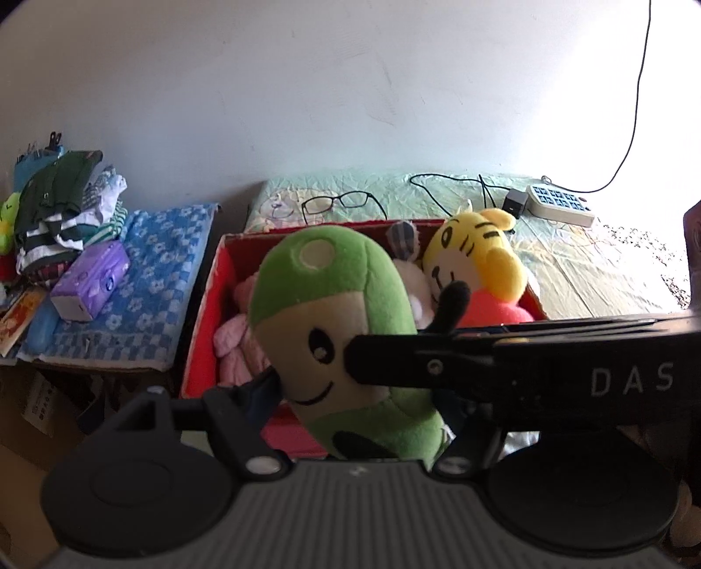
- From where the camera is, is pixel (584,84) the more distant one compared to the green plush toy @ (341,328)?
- yes
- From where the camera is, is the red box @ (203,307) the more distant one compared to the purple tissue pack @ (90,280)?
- no
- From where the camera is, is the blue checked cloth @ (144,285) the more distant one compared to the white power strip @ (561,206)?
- no
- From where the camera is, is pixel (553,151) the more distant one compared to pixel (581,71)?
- yes
